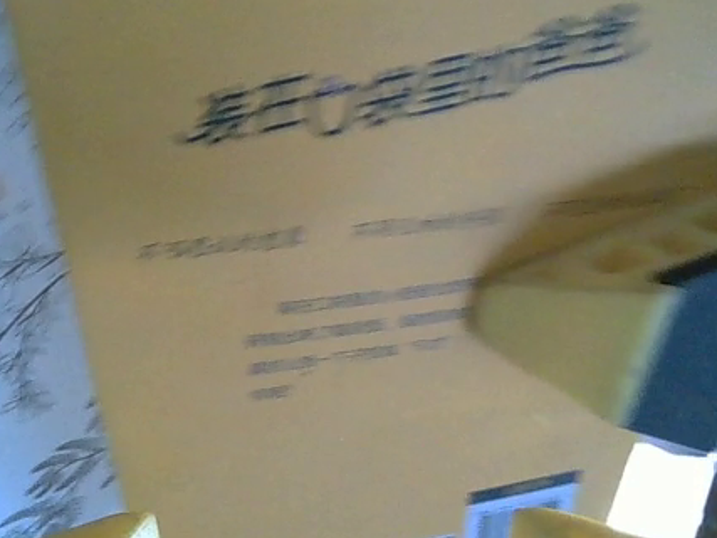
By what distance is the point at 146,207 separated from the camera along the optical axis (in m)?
0.116

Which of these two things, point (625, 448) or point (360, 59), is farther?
point (625, 448)

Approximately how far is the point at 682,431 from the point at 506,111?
82 millimetres

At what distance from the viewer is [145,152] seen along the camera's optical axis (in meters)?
0.111

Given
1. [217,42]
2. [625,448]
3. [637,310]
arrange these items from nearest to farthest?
1. [217,42]
2. [637,310]
3. [625,448]

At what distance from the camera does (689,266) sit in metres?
0.130

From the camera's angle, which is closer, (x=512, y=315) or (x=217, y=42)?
(x=217, y=42)

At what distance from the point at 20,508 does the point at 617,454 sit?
0.181 metres

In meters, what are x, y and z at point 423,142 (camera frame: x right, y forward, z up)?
(0.012, 0.124, 0.023)

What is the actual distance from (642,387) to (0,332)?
0.175 metres

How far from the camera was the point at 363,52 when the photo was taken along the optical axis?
0.370 feet

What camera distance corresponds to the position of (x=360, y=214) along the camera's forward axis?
12.7 cm

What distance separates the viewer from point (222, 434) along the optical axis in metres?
0.144

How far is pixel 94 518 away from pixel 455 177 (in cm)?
17.4

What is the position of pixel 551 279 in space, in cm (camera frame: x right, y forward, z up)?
(4.0, 13.7, -0.2)

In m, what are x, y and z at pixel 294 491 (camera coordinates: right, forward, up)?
(-0.016, 0.157, -0.054)

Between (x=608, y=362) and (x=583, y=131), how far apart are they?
46mm

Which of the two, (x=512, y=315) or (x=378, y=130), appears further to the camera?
(x=512, y=315)

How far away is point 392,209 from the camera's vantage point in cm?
12.8

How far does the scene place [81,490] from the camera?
0.696 feet

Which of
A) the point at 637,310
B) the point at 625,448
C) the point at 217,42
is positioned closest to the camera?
the point at 217,42

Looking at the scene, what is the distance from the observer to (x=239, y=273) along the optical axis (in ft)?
0.416

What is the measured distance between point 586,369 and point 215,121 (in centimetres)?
8.9
